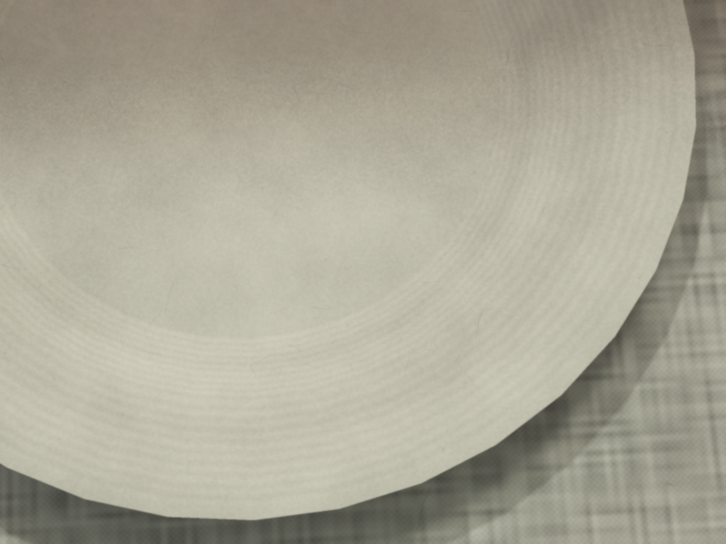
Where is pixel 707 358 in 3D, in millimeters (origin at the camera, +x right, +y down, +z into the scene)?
(82, 21, 497)

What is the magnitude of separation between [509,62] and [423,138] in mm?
29

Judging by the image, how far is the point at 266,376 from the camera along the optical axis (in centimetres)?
48.7

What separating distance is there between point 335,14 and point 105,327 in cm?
9.9

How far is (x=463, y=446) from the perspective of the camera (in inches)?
18.60

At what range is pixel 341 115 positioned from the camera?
0.51 metres

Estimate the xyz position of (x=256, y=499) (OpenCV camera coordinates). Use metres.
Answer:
(-0.024, 0.051, 0.468)

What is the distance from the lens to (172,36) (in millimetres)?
522

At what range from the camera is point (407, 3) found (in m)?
0.53

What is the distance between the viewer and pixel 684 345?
499mm

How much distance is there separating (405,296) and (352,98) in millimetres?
54

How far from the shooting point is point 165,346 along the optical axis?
1.613 ft

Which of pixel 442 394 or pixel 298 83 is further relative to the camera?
pixel 298 83

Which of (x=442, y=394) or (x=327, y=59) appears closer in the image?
(x=442, y=394)

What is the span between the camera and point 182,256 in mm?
501

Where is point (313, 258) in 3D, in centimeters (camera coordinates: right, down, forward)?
(-1.2, -0.3, 50.1)

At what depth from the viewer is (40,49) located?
0.52 meters

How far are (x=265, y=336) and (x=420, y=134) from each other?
6.4 centimetres

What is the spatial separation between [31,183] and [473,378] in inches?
4.64
